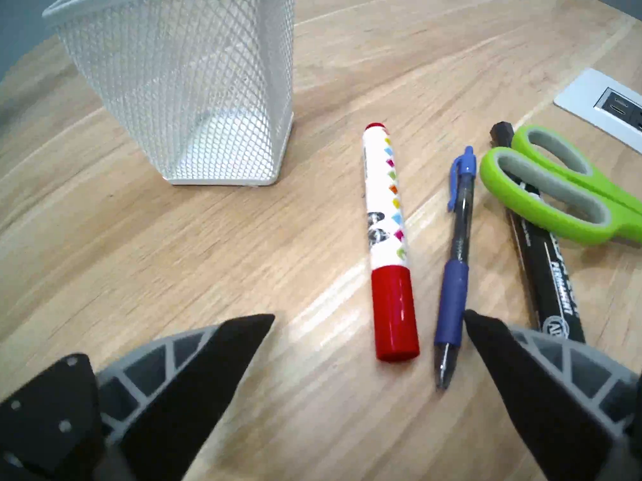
The true width of the red cap is 1.6 cm.
The span of the red cap along its longest direction is 3.7 cm.
The Euclidean distance from the red cap located at (x=395, y=315) to the scissors located at (x=581, y=198) measures 11.1 cm.
The distance between the lens and the black marker is 13.1 cm.
